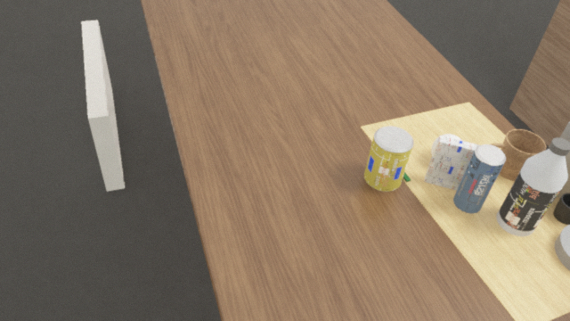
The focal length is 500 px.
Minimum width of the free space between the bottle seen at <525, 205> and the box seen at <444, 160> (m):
0.07 metres
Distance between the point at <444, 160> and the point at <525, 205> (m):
0.16 metres
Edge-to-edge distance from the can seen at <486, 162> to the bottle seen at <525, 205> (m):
0.03 metres
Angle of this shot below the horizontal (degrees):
43°
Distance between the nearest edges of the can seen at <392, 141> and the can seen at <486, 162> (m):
0.10 metres
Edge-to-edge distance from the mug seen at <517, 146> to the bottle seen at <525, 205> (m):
0.07 metres
